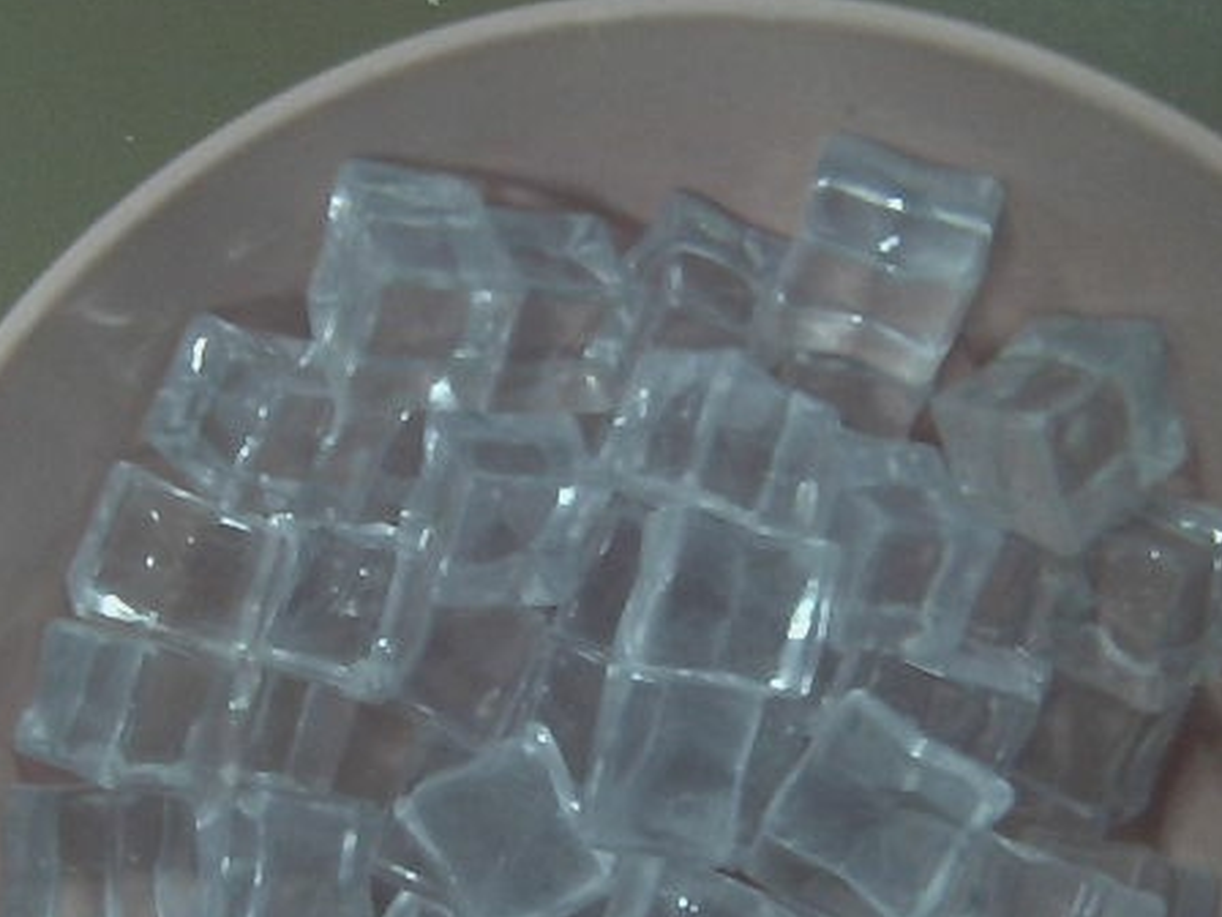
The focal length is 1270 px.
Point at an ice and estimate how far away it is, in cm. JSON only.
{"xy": [874, 285], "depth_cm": 16.7}
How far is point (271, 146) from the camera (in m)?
0.150
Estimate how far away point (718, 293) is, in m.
0.171
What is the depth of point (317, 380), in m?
0.168
